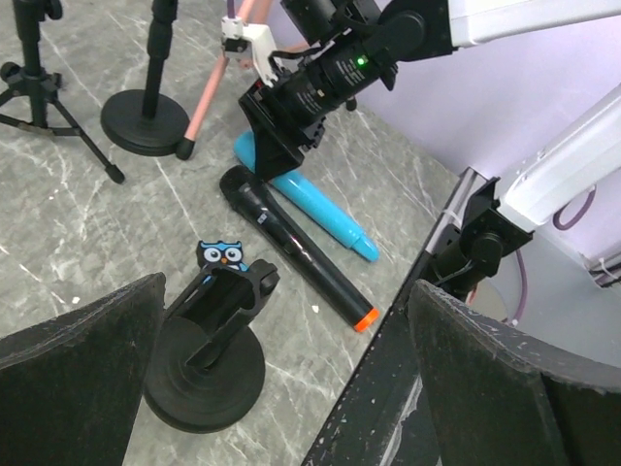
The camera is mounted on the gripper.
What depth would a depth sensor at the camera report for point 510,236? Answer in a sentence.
That's 477 mm.
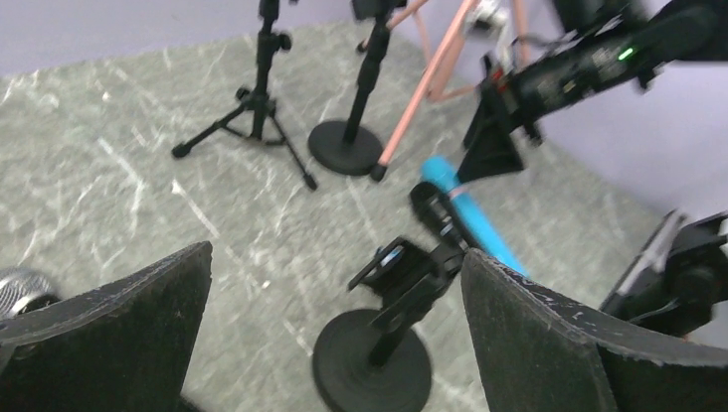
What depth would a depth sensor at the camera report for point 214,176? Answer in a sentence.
That's 520 mm.
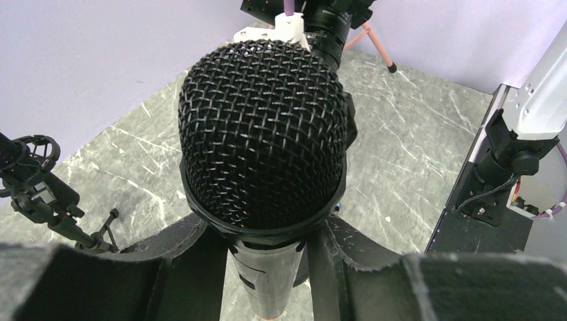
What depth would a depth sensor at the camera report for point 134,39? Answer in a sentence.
That's 648 mm.
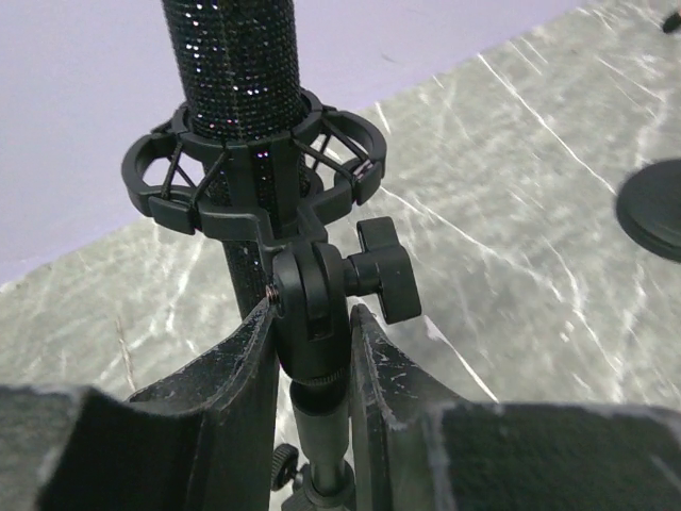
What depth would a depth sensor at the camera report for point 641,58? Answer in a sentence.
That's 513 mm.
